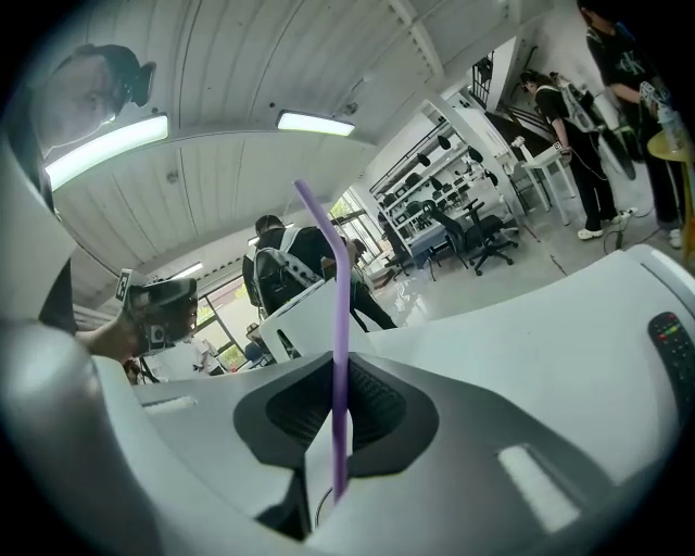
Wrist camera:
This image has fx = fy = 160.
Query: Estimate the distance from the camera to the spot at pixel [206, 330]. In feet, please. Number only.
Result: 11.7
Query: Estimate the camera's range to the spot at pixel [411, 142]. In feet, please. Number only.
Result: 21.0
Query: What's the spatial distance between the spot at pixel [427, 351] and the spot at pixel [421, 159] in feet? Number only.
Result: 9.7
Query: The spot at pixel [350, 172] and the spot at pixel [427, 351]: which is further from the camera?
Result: spot at pixel [350, 172]
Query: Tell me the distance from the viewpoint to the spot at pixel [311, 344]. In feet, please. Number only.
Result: 1.0
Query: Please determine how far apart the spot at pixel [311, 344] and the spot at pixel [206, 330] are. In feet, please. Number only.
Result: 16.8
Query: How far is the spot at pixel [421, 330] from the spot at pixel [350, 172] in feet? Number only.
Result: 13.4
